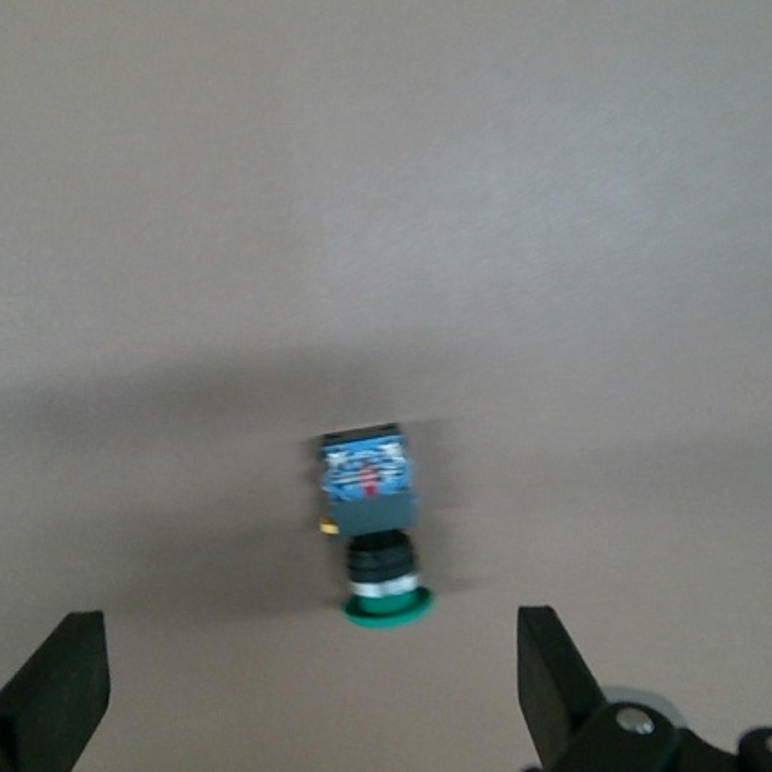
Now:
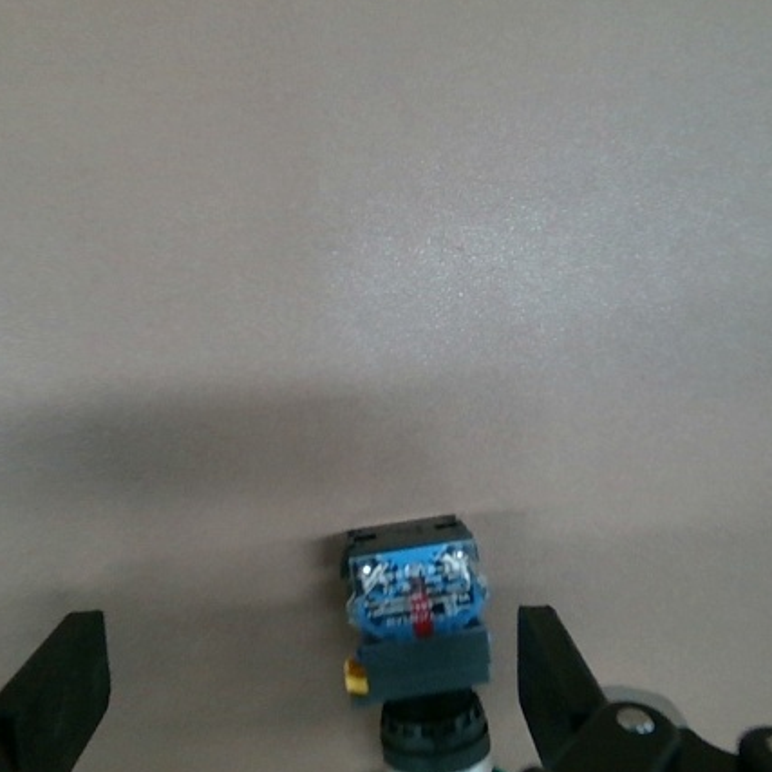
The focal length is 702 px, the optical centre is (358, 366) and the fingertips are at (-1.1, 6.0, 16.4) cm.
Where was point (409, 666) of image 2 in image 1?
[362, 515]
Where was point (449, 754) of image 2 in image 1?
[389, 569]
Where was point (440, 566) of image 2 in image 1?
[381, 452]
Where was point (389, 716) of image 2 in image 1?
[350, 549]
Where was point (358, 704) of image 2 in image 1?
[331, 540]
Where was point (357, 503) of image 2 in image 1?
[328, 415]
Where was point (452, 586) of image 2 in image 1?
[389, 464]
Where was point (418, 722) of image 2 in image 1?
[369, 551]
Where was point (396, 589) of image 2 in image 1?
[352, 466]
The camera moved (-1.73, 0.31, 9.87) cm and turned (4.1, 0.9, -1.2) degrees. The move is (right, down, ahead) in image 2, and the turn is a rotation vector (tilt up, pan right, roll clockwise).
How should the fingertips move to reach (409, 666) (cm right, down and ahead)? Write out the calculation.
In image 1: (362, 515)
Lens distortion: small
Corrected for the turn = (362, 515) rotated by (-4.1, -0.9, 1.2) degrees = (347, 568)
Shift in y = 568 − 666 = -98 px
Pixels from centre = 568 − 366 = 202 px
Depth = (focal length × move down − pixels from centre × move ahead) / shift = (702 × 0.31 − 202 × 9.87) / (-98) = (217.62 − 1993.74) / (-98) = -1776.12 / (-98) = 18.1 cm
Right of the camera = (x − centre x) × depth / focal length = (409 − 358) × 18.1 / 702 = 1.3 cm
Down from the camera = (y − centre y) × depth / focal length = (666 − 366) × 18.1 / 702 = 7.7 cm
From the fingertips = (right, down, depth) − fingertips = (1.3, 7.7, 18.1) − (-1.1, 6.0, 16.4) = (2.4, 1.7, 1.7) cm
Would the fingertips close on that exact spot? no
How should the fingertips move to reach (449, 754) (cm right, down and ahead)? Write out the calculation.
In image 1: (389, 569)
Lens distortion: small
Corrected for the turn = (389, 569) rotated by (-4.1, -0.9, 1.2) degrees = (374, 625)
Shift in y = 625 − 754 = -129 px
Pixels from centre = 625 − 366 = 259 px
Depth = (focal length × move down − pixels from centre × move ahead) / shift = (702 × 0.31 − 259 × 9.87) / (-129) = (217.62 − 2556.33) / (-129) = -2338.71 / (-129) = 18.1 cm
Right of the camera = (x − centre x) × depth / focal length = (449 − 358) × 18.1 / 702 = 2.3 cm
Down from the camera = (y − centre y) × depth / focal length = (754 − 366) × 18.1 / 702 = 10.0 cm
From the fingertips = (right, down, depth) − fingertips = (2.3, 10.0, 18.1) − (-1.1, 6.0, 16.4) = (3.4, 4.0, 1.7) cm
Would the fingertips close on that exact spot? no
